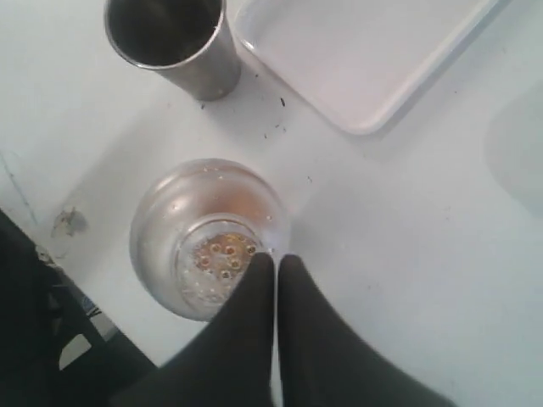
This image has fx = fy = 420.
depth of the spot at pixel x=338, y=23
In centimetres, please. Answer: That's 39.1 centimetres.
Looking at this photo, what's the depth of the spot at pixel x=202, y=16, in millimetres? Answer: I'd estimate 350 millimetres.
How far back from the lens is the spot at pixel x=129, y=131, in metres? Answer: I'd estimate 0.418 metres.
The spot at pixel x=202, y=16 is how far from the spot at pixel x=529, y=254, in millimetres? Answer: Approximately 340 millimetres.
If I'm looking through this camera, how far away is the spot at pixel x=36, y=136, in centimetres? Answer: I'd estimate 43.3 centimetres.
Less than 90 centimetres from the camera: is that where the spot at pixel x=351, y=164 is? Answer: yep
